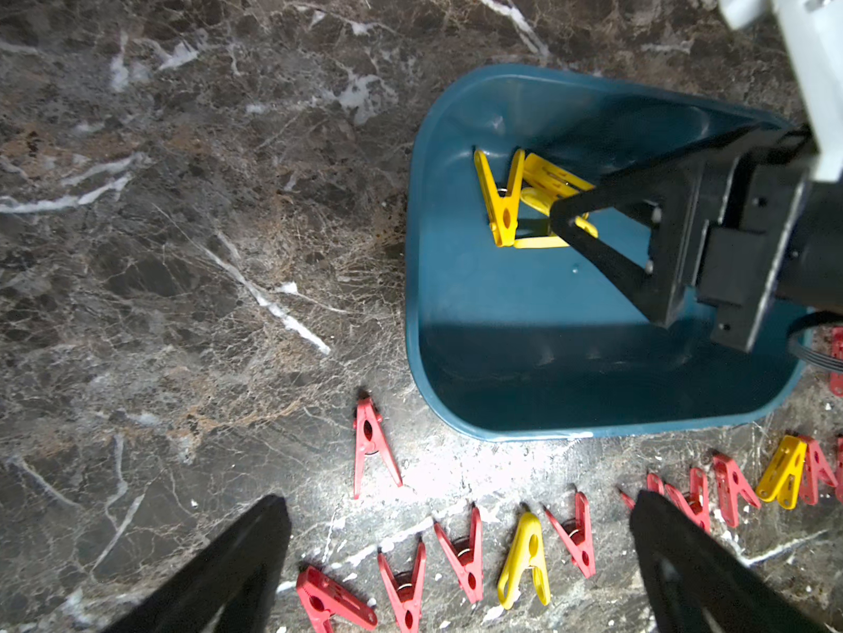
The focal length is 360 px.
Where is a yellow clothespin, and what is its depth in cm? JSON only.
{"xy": [782, 476], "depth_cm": 29.4}
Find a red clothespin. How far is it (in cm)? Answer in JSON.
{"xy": [325, 598], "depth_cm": 21.1}
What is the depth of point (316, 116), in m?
0.203
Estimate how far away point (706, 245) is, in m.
0.134
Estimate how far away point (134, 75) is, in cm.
18.2
